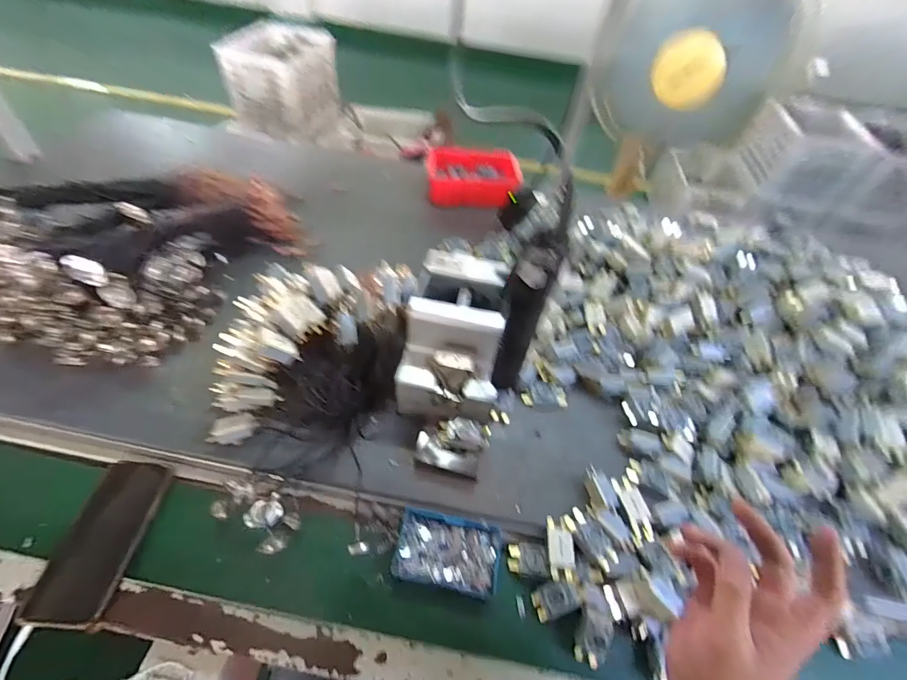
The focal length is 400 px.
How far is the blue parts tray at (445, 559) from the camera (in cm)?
45.8
